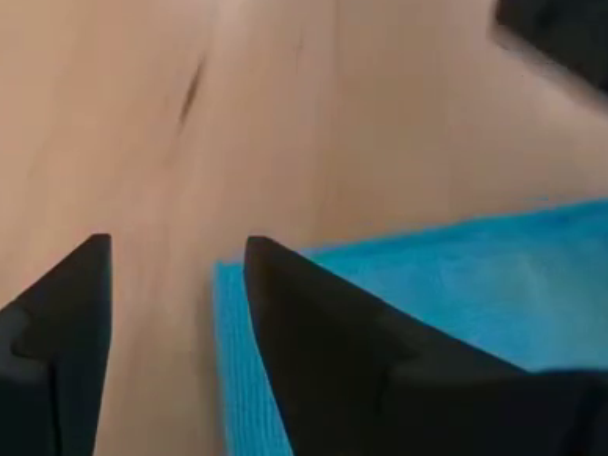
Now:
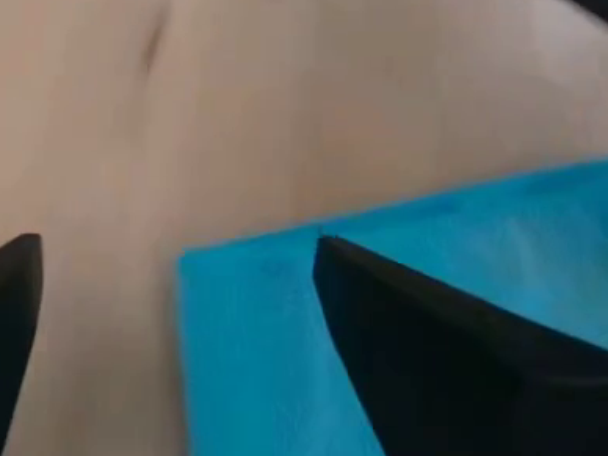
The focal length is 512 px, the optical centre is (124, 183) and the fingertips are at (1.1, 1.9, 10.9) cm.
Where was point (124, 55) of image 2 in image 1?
[166, 105]
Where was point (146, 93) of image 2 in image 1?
[183, 134]
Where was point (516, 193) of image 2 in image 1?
[527, 229]
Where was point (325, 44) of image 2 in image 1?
[342, 99]
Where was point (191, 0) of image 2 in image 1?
[224, 63]
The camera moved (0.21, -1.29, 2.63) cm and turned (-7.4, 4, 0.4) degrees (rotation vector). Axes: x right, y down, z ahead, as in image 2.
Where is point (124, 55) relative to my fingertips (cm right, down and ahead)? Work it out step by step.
Same point in image 1: (166, 105)
Lens distortion: small
Corrected for the turn = (166, 105) rotated by (7.4, -4, -0.4) degrees = (130, 36)
Shift in y = 36 - 55 = -19 px
Pixels from centre = 36 - 183 = -147 px
Depth = (focal length * move down - pixels from centre * move ahead) / shift = (512 * (-1.29) - (-147) * 2.63) / (-19) = (-660.48 - (-386.61)) / (-19) = -273.87 / (-19) = 14.4 cm
Right of the camera = (x - centre x) * depth / focal length = (124 - 124) * 14.4 / 512 = 0.0 cm
Down from the camera = (y - centre y) * depth / focal length = (55 - 183) * 14.4 / 512 = -3.6 cm
From the fingertips = (right, down, depth) - fingertips = (0.0, -3.6, 14.4) - (1.1, 1.9, 10.9) = (-1.1, -5.5, 3.5) cm
Is that point where the fingertips would close? no
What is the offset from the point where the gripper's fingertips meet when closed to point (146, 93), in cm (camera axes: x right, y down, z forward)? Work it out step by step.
Same point in image 1: (183, 134)
Lens distortion: small
Corrected for the turn = (183, 134) rotated by (7.4, -4, -0.4) degrees = (147, 66)
Shift in y = 66 - 93 = -27 px
Pixels from centre = 66 - 183 = -117 px
Depth = (focal length * move down - pixels from centre * move ahead) / shift = (512 * (-1.29) - (-117) * 2.63) / (-27) = (-660.48 - (-307.71)) / (-27) = -352.77 / (-27) = 13.1 cm
Right of the camera = (x - centre x) * depth / focal length = (146 - 124) * 13.1 / 512 = 0.6 cm
Down from the camera = (y - centre y) * depth / focal length = (93 - 183) * 13.1 / 512 = -2.3 cm
From the fingertips = (right, down, depth) - fingertips = (0.6, -2.3, 13.1) - (1.1, 1.9, 10.9) = (-0.5, -4.2, 2.2) cm
Is that point where the fingertips would close? no
